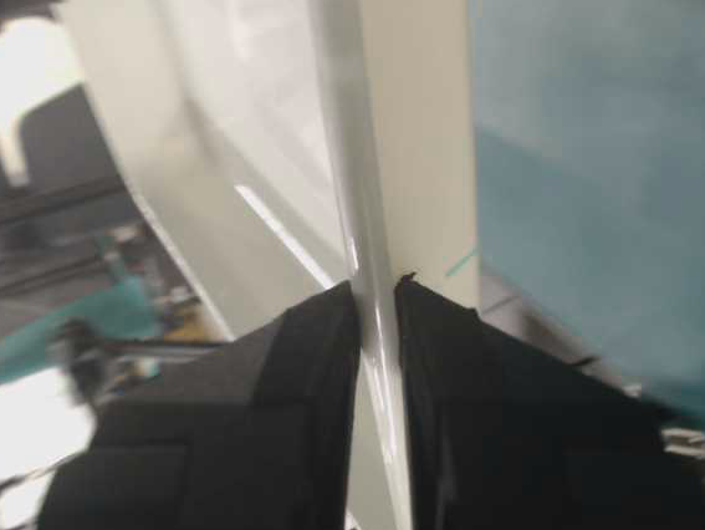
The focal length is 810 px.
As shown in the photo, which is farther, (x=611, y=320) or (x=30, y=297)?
(x=30, y=297)

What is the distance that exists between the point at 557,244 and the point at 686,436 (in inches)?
6.56

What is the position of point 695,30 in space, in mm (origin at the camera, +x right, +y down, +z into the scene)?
(185, -126, 437)

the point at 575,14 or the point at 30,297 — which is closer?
the point at 575,14

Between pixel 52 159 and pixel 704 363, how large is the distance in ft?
9.680

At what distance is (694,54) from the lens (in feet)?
1.447

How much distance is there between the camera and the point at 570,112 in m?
0.555

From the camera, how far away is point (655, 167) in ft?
1.629

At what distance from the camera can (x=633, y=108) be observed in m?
0.497

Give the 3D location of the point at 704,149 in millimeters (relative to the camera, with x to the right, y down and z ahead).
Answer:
(198, -65, 456)

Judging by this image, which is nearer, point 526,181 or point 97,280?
point 526,181

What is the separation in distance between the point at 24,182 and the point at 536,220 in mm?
2947

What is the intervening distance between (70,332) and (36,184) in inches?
90.65

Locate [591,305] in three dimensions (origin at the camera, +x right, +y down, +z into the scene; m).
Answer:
(0.179, 0.030, 0.603)

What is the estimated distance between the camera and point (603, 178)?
0.546 m

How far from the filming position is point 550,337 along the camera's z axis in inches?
26.35

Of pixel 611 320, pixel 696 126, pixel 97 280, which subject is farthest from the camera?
pixel 97 280

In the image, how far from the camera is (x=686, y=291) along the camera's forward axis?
50.7 cm

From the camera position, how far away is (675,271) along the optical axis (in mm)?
511

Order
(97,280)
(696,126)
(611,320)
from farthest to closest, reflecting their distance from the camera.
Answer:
1. (97,280)
2. (611,320)
3. (696,126)

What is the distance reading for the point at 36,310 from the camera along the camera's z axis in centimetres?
461.9

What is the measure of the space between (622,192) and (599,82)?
0.073 metres

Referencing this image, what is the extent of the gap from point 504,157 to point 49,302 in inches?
173.44
